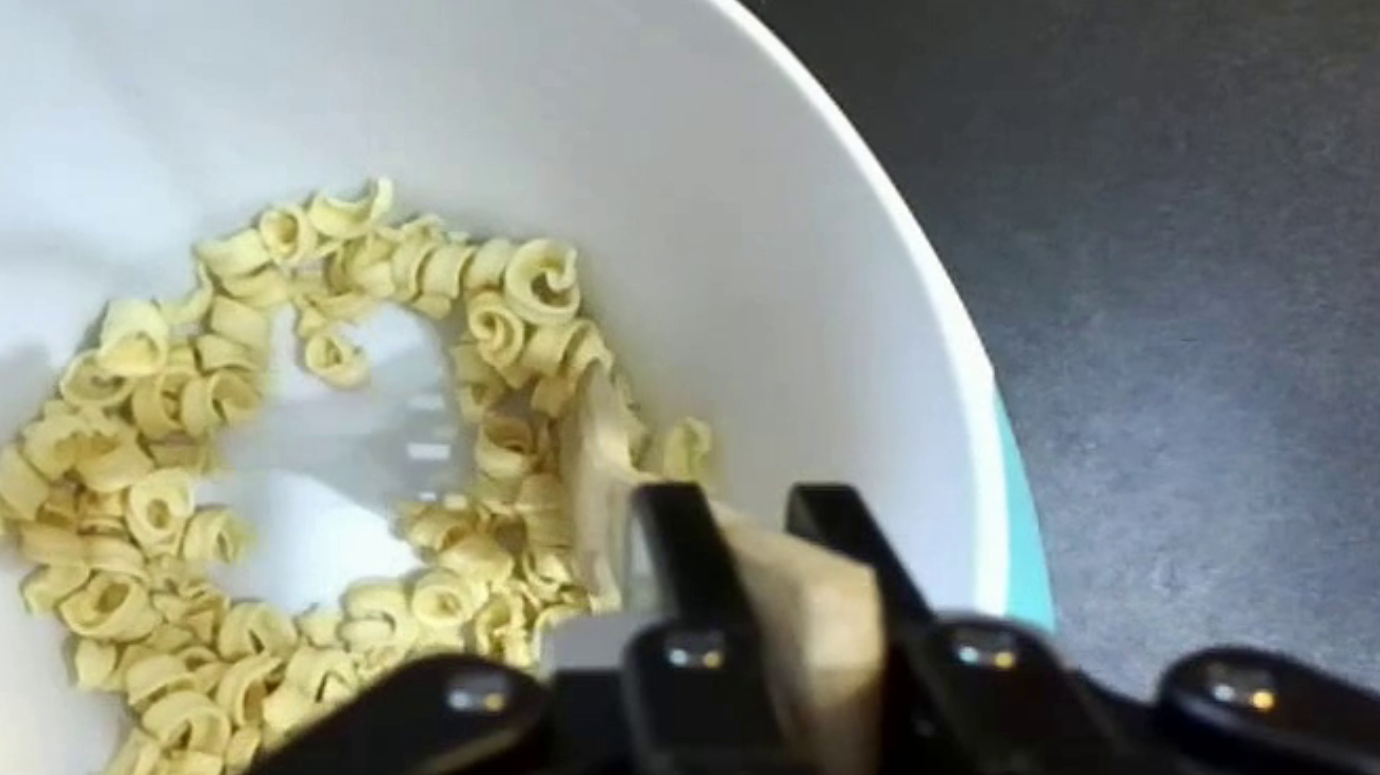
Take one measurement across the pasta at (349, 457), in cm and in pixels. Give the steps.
Actual span: about 17.0 cm
Edge pixels: (19, 592), (610, 351)
Span in the image = sqrt((610 - 19)^2 + (592 - 351)^2) = 638 px
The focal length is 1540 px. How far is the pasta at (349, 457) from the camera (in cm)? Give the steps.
Distance = focal length * actual span / span in the image = 1540 * 17.0 / 638 = 41.0 cm
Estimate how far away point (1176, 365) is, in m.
0.456
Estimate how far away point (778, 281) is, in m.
0.332
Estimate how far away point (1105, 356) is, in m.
0.456
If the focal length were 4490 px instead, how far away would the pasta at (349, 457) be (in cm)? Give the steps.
Distance = focal length * actual span / span in the image = 4490 * 17.0 / 638 = 119.6 cm
